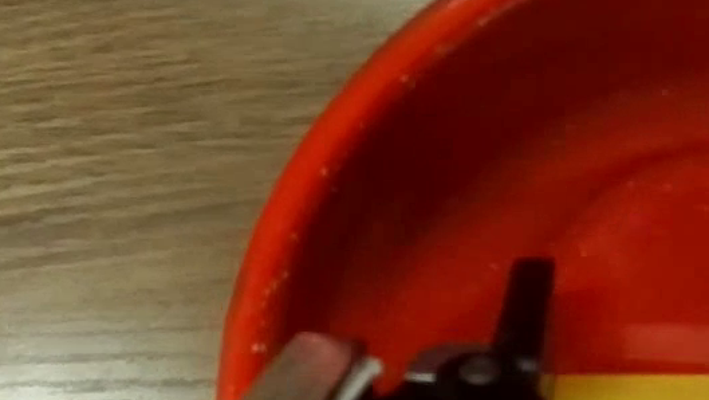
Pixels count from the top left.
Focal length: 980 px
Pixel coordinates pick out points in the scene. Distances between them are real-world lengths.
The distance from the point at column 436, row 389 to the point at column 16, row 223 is 5.5 inches.
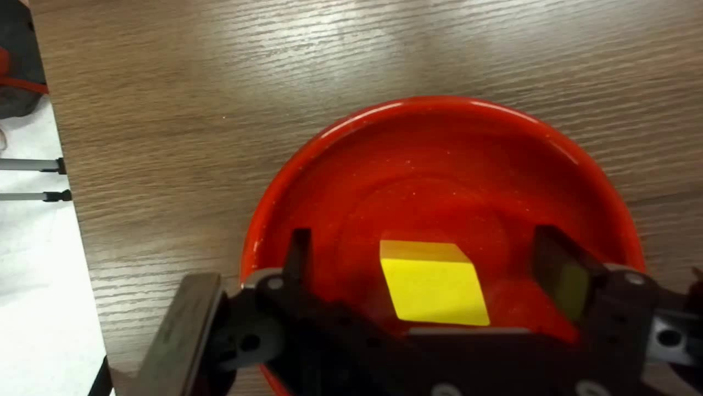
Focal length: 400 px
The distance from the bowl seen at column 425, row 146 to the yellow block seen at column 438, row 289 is 2.6 inches.
